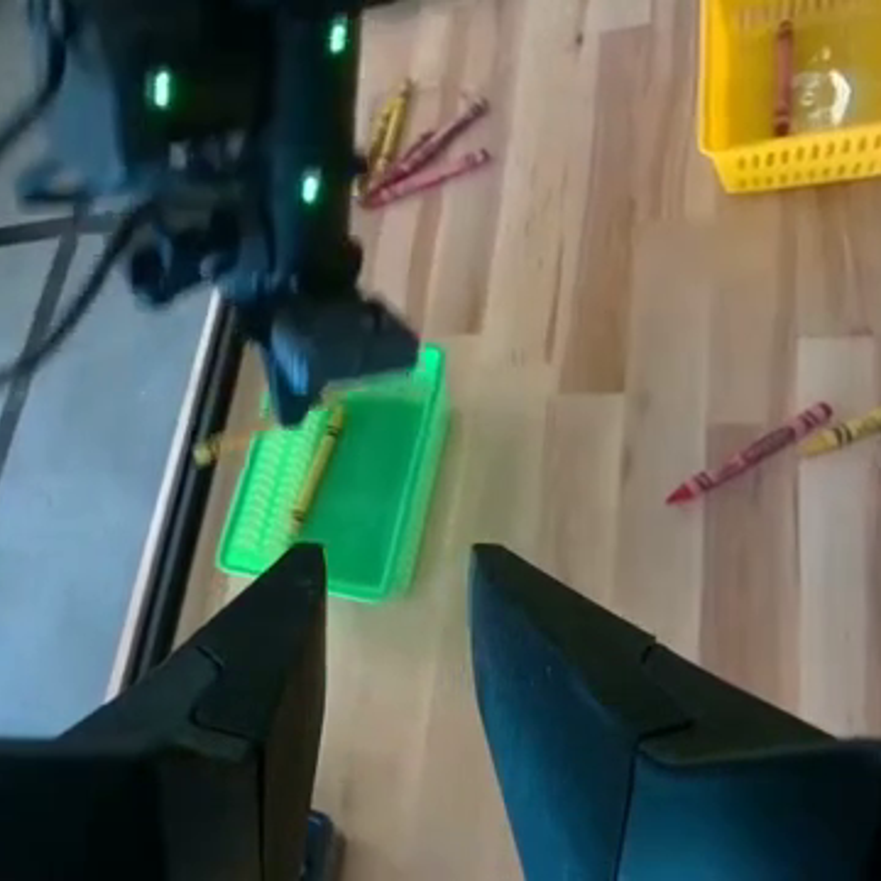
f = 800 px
If the gripper must avoid moving toward the pink-red crayon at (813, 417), should it shift left or right in the camera image?

left

Sliding the camera sideways to get the pink-red crayon out of the shot quickest, which way should it move, right or left?

left

